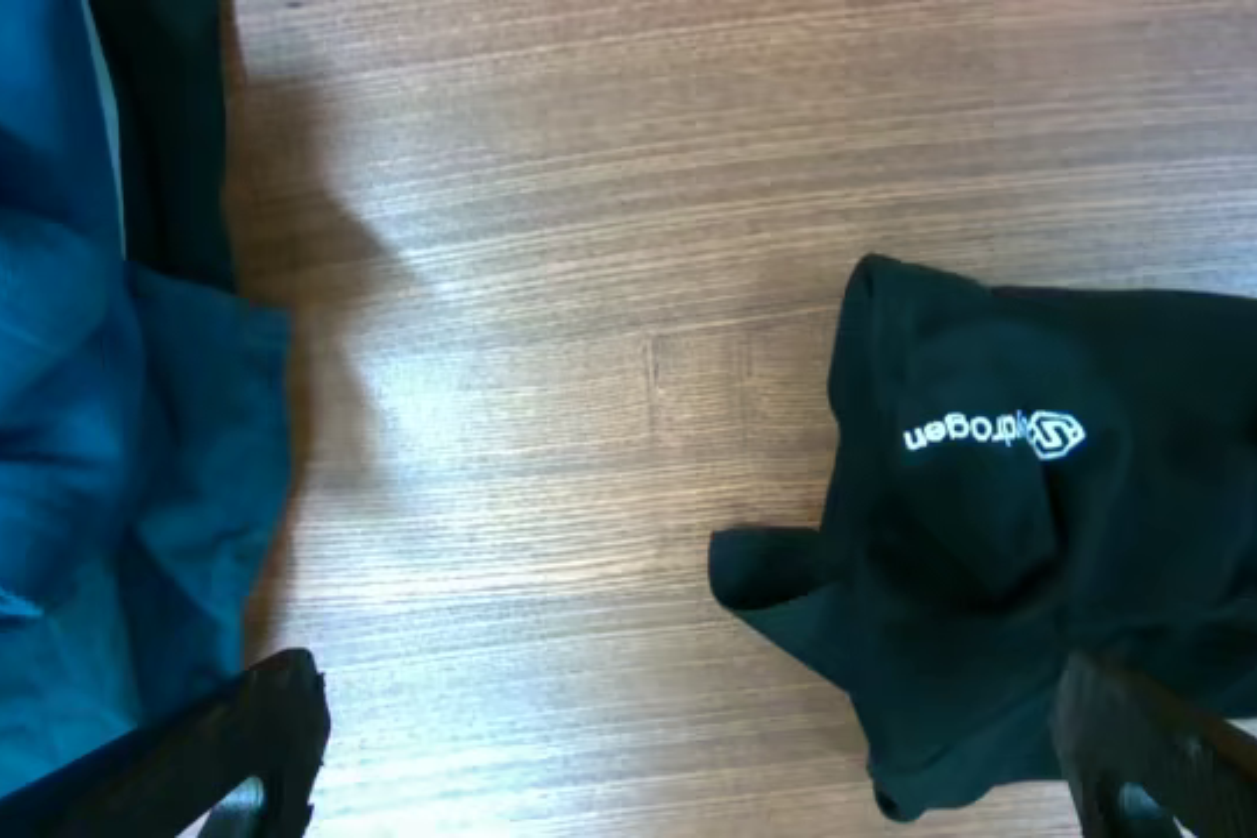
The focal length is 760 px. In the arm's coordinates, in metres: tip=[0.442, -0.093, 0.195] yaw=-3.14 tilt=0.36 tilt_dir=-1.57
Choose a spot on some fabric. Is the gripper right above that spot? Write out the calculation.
Fabric: pixel (1139, 476)
Where the gripper would land: (693, 456)
Offset right in the picture ≈ 0.169 m
Offset up in the picture ≈ -0.003 m
Picture right, in the arm's axes = (cos(yaw), sin(yaw)) = (cos(-3.14), sin(-3.14)) = (-1.000, -0.002)
Picture up, in the arm's axes = (-sin(yaw), cos(yaw)) = (0.002, -1.000)
Move = offset right · picture right + offset up · picture up = 0.169 · (-1.000, -0.002) + (-0.003) · (0.002, -1.000) = (-0.169, 0.003) m
New position = tip + move = (0.442, -0.093) + (-0.169, 0.003) = (0.273, -0.090) m
Distance to move = √((-0.169)² + 0.003²) = 0.169 m
Lined up (within 0.02 m)? 0.169 ≥ 0.02, so no
